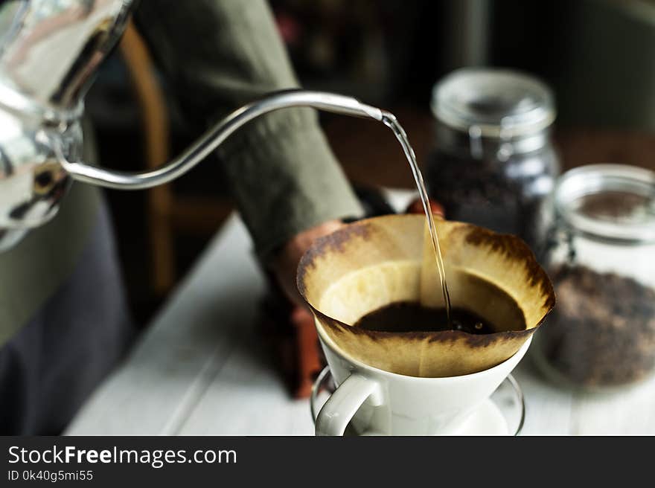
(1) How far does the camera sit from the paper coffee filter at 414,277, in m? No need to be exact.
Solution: 0.64 m
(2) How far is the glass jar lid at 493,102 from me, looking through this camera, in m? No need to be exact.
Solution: 0.92 m
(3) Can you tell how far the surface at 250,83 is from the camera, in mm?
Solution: 802 mm
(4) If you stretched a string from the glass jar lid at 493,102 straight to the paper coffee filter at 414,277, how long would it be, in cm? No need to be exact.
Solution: 32 cm
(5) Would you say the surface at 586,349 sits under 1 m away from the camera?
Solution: yep
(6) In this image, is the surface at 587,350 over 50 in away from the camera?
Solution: nope
